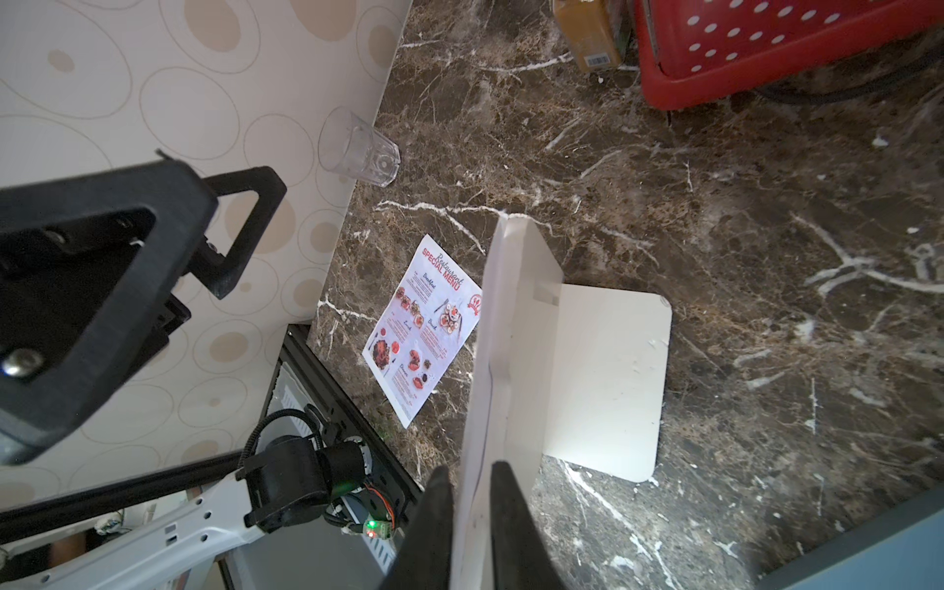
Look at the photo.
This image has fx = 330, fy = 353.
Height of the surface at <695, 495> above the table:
0 mm
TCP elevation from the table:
241 mm
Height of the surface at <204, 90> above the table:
202 mm
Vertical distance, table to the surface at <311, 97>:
72 mm
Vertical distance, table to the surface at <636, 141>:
0 mm
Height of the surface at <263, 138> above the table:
123 mm
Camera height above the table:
322 mm
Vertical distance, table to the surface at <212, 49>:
204 mm
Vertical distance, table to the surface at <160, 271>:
298 mm
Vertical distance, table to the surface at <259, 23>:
161 mm
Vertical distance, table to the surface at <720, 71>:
37 mm
